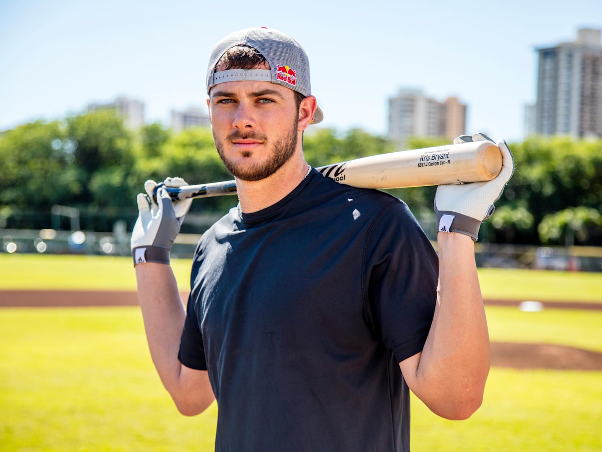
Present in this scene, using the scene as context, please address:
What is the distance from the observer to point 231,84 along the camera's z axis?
1.91m

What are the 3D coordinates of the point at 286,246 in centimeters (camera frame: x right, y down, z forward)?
(-4, 6, 183)

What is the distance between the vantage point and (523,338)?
12.0m

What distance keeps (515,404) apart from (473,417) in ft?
2.84

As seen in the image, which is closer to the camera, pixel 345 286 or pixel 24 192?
pixel 345 286

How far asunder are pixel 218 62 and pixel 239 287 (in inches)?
28.1

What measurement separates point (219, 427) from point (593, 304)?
1949cm

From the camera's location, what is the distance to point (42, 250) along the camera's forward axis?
138ft

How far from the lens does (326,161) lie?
56.7 metres

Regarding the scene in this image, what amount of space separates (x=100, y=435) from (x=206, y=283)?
174 inches

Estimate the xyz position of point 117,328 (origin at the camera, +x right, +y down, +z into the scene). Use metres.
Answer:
(-3.63, 2.03, 12.30)

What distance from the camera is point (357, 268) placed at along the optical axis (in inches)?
67.0

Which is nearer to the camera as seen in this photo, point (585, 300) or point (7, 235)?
point (585, 300)

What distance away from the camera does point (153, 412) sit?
259 inches

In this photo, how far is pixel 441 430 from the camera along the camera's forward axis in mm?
6123

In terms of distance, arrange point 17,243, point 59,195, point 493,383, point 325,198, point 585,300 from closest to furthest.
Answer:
point 325,198 → point 493,383 → point 585,300 → point 17,243 → point 59,195

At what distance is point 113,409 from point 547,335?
9205 millimetres

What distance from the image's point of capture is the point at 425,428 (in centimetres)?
621

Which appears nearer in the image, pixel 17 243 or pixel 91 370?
pixel 91 370

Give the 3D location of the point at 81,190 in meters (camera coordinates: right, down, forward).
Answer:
(-21.31, -3.45, 60.47)

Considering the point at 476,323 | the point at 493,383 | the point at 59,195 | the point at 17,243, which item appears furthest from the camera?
the point at 59,195

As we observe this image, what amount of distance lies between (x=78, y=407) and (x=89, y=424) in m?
0.65

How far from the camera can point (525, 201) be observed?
170ft
